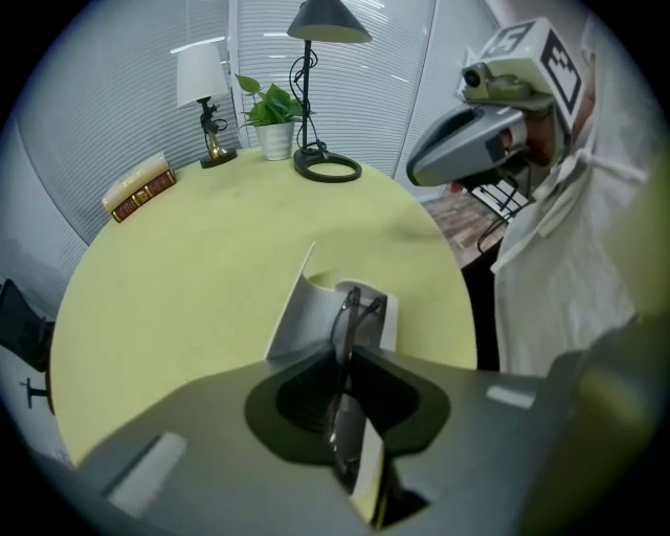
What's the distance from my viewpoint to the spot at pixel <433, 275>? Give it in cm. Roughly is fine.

18

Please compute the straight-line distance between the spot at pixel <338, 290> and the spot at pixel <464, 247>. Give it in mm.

1516

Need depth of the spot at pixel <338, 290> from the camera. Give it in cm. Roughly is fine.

15

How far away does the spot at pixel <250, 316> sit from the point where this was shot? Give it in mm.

136

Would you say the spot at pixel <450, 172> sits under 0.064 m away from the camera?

no

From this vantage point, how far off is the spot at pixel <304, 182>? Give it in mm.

294

